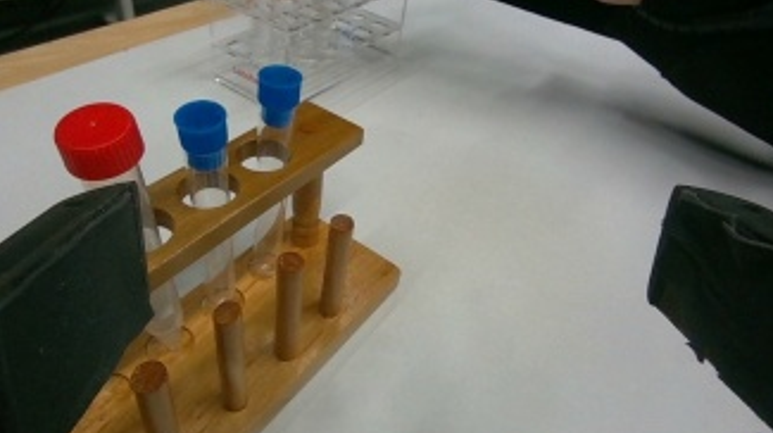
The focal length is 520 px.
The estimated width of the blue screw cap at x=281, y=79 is 1.5 cm.
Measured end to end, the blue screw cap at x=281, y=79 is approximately 2.3 cm.
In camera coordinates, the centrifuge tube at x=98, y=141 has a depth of 13.3 cm.
